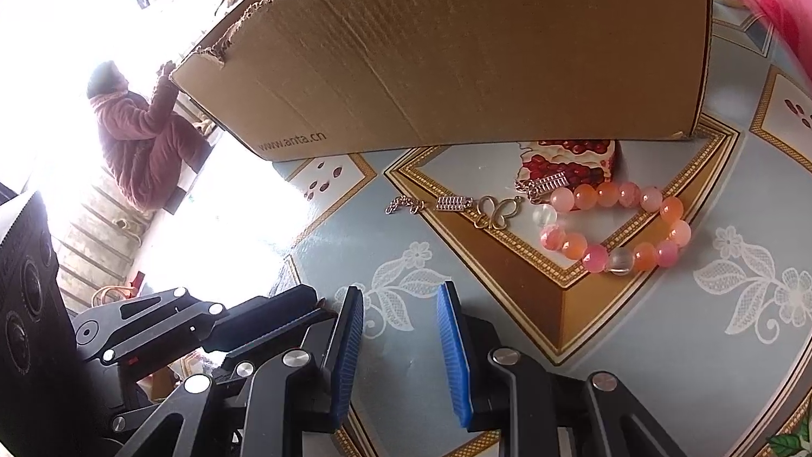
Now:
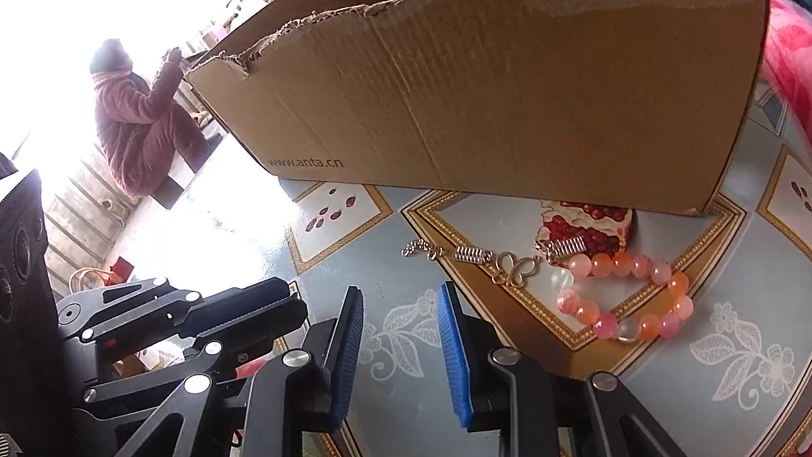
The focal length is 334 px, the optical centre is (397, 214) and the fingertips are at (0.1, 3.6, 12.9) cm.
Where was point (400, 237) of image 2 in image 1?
[384, 197]
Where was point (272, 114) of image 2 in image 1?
[252, 98]
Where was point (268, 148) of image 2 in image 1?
[256, 133]
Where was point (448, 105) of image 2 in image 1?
[406, 58]
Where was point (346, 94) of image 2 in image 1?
[313, 64]
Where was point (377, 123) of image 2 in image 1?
[346, 88]
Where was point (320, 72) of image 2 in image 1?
[285, 48]
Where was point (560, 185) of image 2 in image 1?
[535, 124]
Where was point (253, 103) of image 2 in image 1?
[235, 91]
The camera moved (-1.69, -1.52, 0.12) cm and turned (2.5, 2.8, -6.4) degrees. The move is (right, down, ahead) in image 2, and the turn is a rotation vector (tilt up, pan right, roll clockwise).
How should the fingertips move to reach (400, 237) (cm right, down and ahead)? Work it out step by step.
In image 1: (384, 197)
Lens distortion: small
With the camera's turn undone = (384, 197) rotated by (-2.5, -2.8, 6.4) degrees = (369, 209)
Parallax in x = 369 − 400 = -31 px
Pixels from centre = 369 − 397 = -28 px
Depth = (focal length × move right − pixels from centre × move ahead) / parallax = (334 × (-1.69) − (-28) × 0.12) / (-31) = (-564.46 − (-3.36)) / (-31) = -561.1 / (-31) = 18.1 cm
Right of the camera = (x − centre x) × depth / focal length = (400 − 397) × 18.1 / 334 = 0.2 cm
Down from the camera = (y − centre y) × depth / focal length = (237 − 214) × 18.1 / 334 = 1.2 cm
Offset = (right, down, depth) − fingertips = (0.2, 1.2, 18.1) − (0.1, 3.6, 12.9) = (0.1, -2.4, 5.2) cm
If I closed now, would that point be between the fingertips? no
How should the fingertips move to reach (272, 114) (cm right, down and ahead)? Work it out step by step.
In image 1: (252, 98)
Lens distortion: too large to triangulate
Depth ≈ 18.6 cm
Right of the camera ≈ -7.5 cm
Down from the camera ≈ -6.1 cm
Offset = (right, down, depth) − fingertips = (-7.5, -6.1, 18.6) − (0.1, 3.6, 12.9) = (-7.6, -9.7, 5.7) cm
If I closed now, would that point be between the fingertips? no
